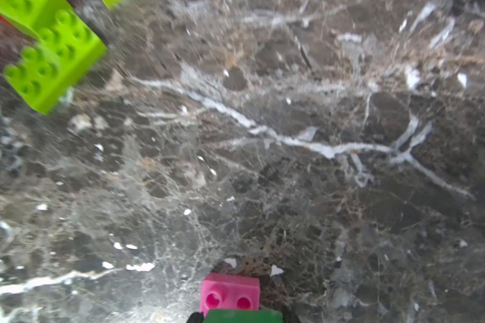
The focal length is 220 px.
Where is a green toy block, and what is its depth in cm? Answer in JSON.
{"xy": [55, 63], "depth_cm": 15.1}
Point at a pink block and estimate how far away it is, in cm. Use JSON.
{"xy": [228, 291], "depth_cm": 11.9}
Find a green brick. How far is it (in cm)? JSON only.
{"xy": [29, 6], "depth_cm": 14.6}
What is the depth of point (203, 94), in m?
0.153
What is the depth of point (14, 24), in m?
0.156
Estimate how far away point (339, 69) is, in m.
0.148
